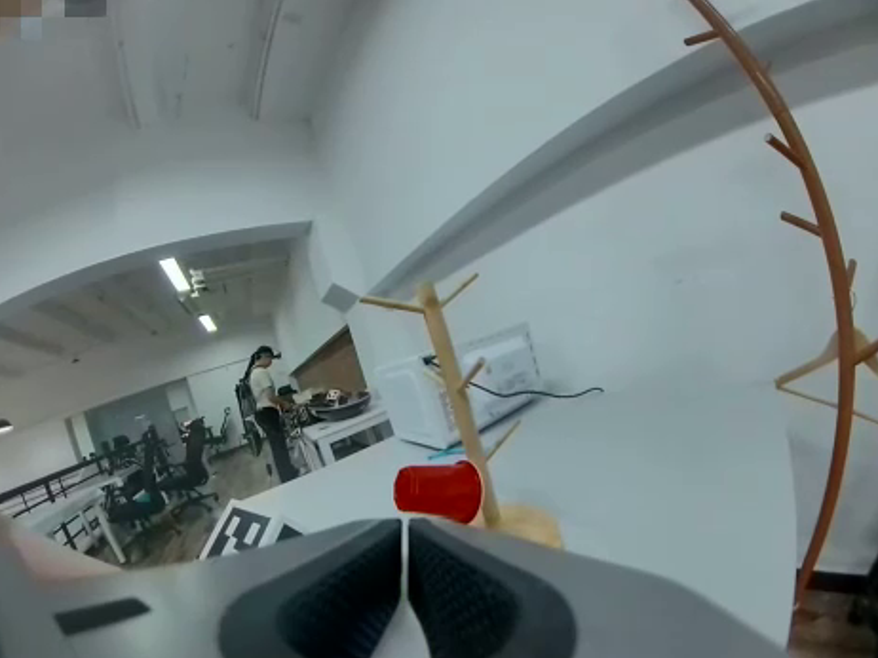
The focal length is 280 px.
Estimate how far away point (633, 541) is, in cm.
23.9
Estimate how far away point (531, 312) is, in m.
1.018
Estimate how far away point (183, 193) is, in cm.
143.4
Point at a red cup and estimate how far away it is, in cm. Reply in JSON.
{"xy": [428, 489], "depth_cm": 27.6}
